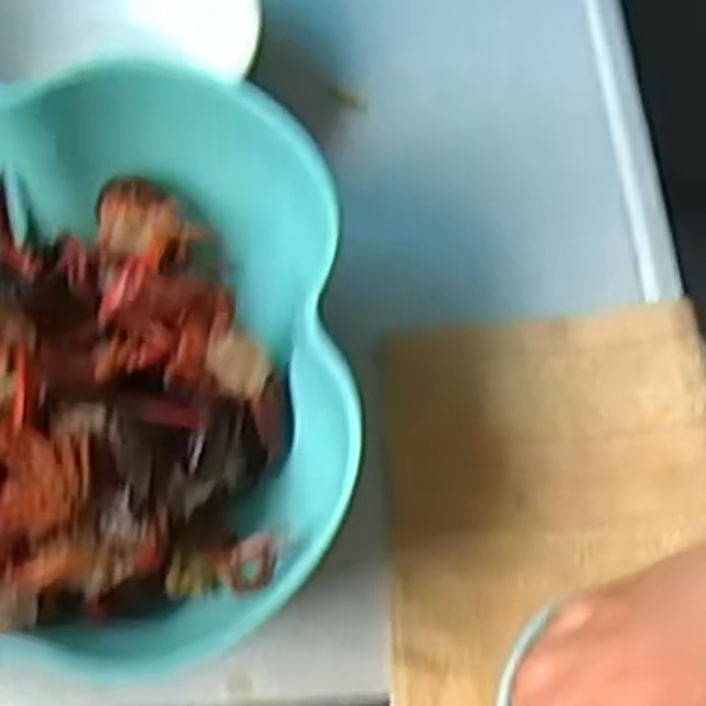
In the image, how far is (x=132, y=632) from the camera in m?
0.42

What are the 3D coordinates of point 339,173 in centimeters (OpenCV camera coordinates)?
(-0.6, -8.8, 55.1)

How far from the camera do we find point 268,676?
0.43m

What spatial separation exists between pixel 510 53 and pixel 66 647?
35.9 centimetres

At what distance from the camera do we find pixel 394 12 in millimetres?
585

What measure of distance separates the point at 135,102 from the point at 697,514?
0.927 feet

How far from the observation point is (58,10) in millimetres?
549

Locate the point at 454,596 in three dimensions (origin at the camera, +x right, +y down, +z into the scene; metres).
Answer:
(0.041, 0.098, 0.439)

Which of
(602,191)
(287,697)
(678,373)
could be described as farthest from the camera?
(602,191)

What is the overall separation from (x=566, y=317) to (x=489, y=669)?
16.7cm

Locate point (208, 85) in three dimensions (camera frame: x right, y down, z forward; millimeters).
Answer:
(-56, -103, 436)

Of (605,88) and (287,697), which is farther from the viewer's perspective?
(605,88)

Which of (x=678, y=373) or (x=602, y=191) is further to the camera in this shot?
(x=602, y=191)

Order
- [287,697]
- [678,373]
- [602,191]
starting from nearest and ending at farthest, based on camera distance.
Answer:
[287,697]
[678,373]
[602,191]

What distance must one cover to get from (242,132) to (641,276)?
200 millimetres

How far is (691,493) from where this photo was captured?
45.1cm

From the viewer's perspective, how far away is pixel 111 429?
1.323 feet

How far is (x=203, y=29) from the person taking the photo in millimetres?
549

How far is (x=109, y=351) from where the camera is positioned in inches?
17.21

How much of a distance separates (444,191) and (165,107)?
6.06 inches

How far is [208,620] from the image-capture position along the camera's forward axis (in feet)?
1.38

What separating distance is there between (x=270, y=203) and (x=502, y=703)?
0.22m

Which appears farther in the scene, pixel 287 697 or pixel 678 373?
pixel 678 373
